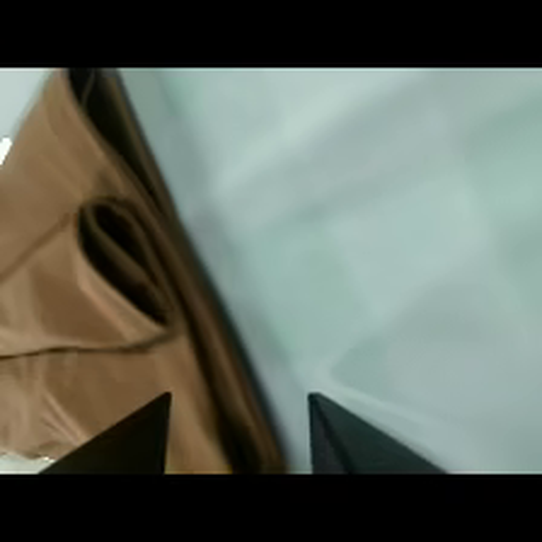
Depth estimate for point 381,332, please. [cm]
15 cm.
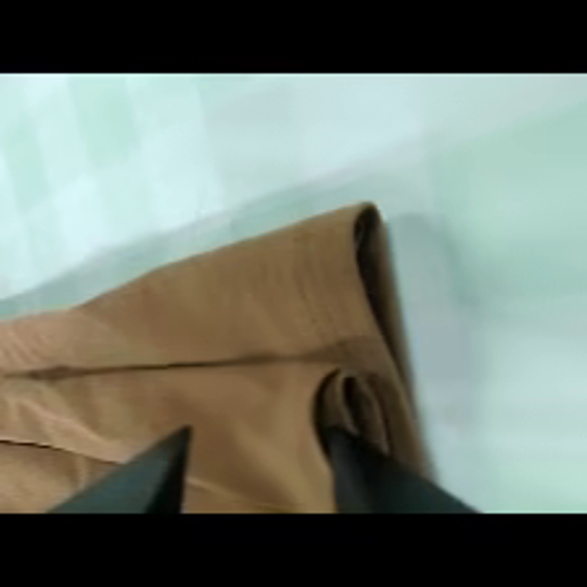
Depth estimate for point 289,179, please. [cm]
19 cm.
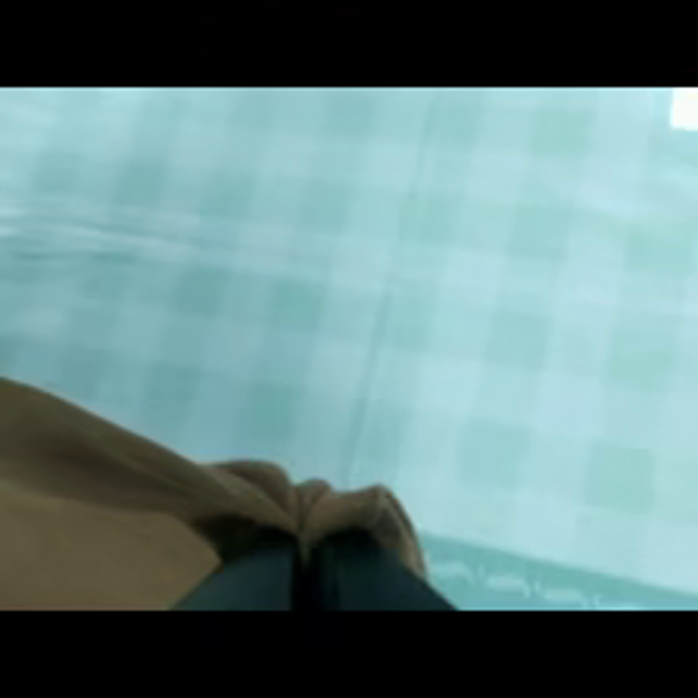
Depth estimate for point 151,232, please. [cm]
57 cm.
